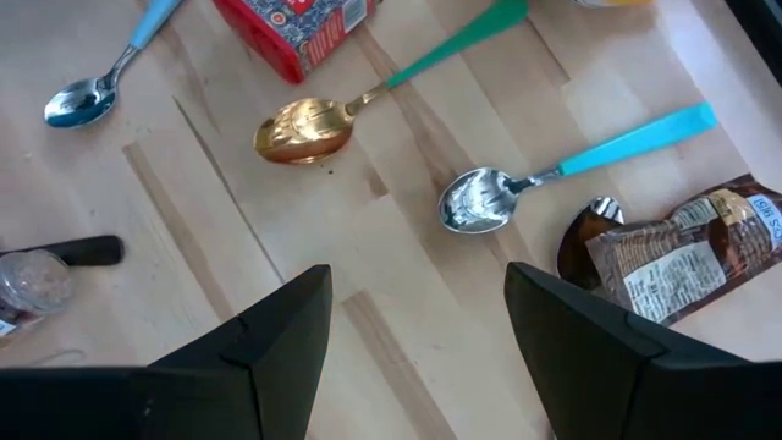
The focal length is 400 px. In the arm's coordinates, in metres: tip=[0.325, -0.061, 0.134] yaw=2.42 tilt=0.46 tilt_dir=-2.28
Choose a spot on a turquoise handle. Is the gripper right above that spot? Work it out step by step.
Turquoise handle: at (693, 120)
Spot straight below the gripper: (407, 269)
Gap right in the picture: about 0.186 m
Gap up in the picture: about 0.097 m
Picture right, in the arm's axes = (cos(yaw), sin(yaw)) = (cos(2.42), sin(2.42)) = (-0.751, 0.661)
Picture up, in the arm's axes = (-sin(yaw), cos(yaw)) = (-0.661, -0.751)
Move = gap right * picture right + gap up * picture up = 0.186 * (-0.751, 0.661) + 0.097 * (-0.661, -0.751) = (-0.204, 0.050) m
Target = tip + move = (0.325, -0.061) + (-0.204, 0.050) = (0.121, -0.011) m
Distance to move = sqrt((-0.204)^2 + 0.050^2) = 0.210 m
Lined up (within 0.02 m)? 0.210 >= 0.02, so no
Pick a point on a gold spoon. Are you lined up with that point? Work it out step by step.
Gold spoon: at (299, 136)
Spot straight below the gripper: (407, 269)
Gap right in the picture: about -0.062 m
Gap up in the picture: about 0.076 m
Picture right, in the arm's axes = (cos(yaw), sin(yaw)) = (cos(2.42), sin(2.42)) = (-0.751, 0.661)
Picture up, in the arm's axes = (-sin(yaw), cos(yaw)) = (-0.661, -0.751)
Move = gap right * picture right + gap up * picture up = -0.062 * (-0.751, 0.661) + 0.076 * (-0.661, -0.751) = (-0.004, -0.098) m
Target = tip + move = (0.325, -0.061) + (-0.004, -0.098) = (0.321, -0.159) m
Distance to move = sqrt((-0.004)^2 + (-0.098)^2) = 0.098 m
Lined up (within 0.02 m)? 0.098 >= 0.02, so no
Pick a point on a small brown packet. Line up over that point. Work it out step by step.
Small brown packet: at (672, 262)
Spot straight below the gripper: (407, 269)
Gap right in the picture: about 0.168 m
Gap up in the picture: about 0.006 m
Picture right, in the arm's axes = (cos(yaw), sin(yaw)) = (cos(2.42), sin(2.42)) = (-0.751, 0.661)
Picture up, in the arm's axes = (-sin(yaw), cos(yaw)) = (-0.661, -0.751)
Move = gap right * picture right + gap up * picture up = 0.168 * (-0.751, 0.661) + 0.006 * (-0.661, -0.751) = (-0.130, 0.107) m
Target = tip + move = (0.325, -0.061) + (-0.130, 0.107) = (0.195, 0.046) m
Distance to move = sqrt((-0.130)^2 + 0.107^2) = 0.168 m
Lined up before moving (within 0.02 m)? 0.168 >= 0.02, so no
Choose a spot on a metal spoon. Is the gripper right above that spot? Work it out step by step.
Metal spoon: at (479, 199)
Spot straight below the gripper: (407, 269)
Gap right in the picture: about 0.044 m
Gap up in the picture: about 0.043 m
Picture right, in the arm's axes = (cos(yaw), sin(yaw)) = (cos(2.42), sin(2.42)) = (-0.751, 0.661)
Picture up, in the arm's axes = (-sin(yaw), cos(yaw)) = (-0.661, -0.751)
Move = gap right * picture right + gap up * picture up = 0.044 * (-0.751, 0.661) + 0.043 * (-0.661, -0.751) = (-0.061, -0.003) m
Target = tip + move = (0.325, -0.061) + (-0.061, -0.003) = (0.264, -0.064) m
Distance to move = sqrt((-0.061)^2 + (-0.003)^2) = 0.061 m
Lined up (within 0.02 m)? 0.061 >= 0.02, so no
